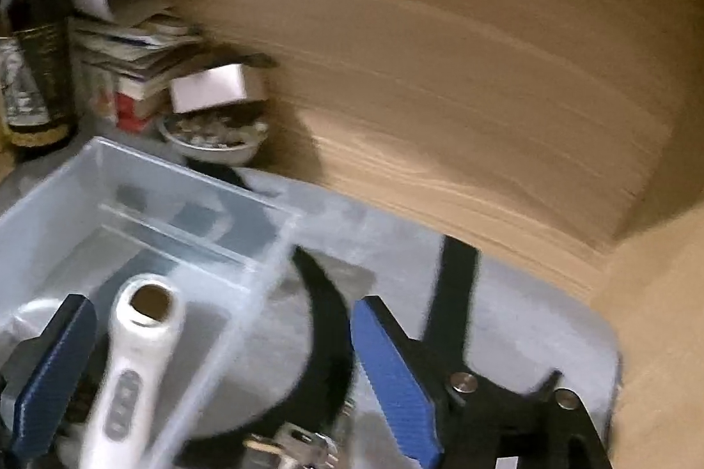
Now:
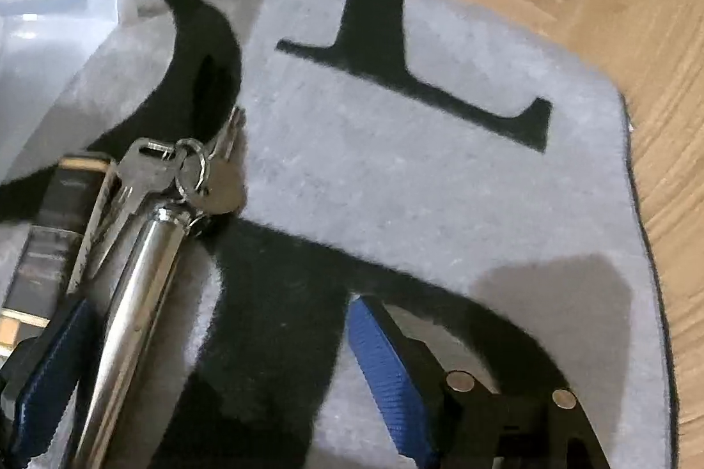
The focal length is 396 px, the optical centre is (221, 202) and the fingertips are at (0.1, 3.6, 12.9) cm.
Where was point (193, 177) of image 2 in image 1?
[324, 458]
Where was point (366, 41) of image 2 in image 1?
[442, 331]
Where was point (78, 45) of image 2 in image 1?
[238, 317]
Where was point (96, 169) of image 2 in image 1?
[273, 452]
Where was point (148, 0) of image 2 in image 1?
[288, 273]
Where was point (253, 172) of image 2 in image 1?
[357, 452]
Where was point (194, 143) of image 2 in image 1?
[326, 438]
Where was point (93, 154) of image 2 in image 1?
[265, 440]
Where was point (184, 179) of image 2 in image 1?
[318, 459]
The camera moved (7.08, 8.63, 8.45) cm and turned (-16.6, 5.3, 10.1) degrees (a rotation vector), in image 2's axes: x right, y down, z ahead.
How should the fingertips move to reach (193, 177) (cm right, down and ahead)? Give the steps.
In image 1: (324, 458)
Lens distortion: too large to triangulate
Estimated depth ≈ 14.1 cm
Right of the camera = (x - centre x) · depth / focal length = (193 - 221) · 14.1 / 396 = -1.0 cm
Down from the camera = (y - centre y) · depth / focal length = (177 - 202) · 14.1 / 396 = -0.9 cm
From the fingertips = (right, down, depth) - fingertips = (-1.0, -0.9, 14.1) - (0.1, 3.6, 12.9) = (-1.1, -4.5, 1.2) cm
Between the fingers? no
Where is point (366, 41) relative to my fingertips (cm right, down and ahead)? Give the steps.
In image 1: (442, 331)
Lens distortion: too large to triangulate
Estimated depth ≈ 20.5 cm
Right of the camera ≈ 8.4 cm
Down from the camera ≈ -9.3 cm
From the fingertips = (right, down, depth) - fingertips = (8.4, -9.3, 20.5) - (0.1, 3.6, 12.9) = (8.3, -12.9, 7.6) cm
Between the fingers? no
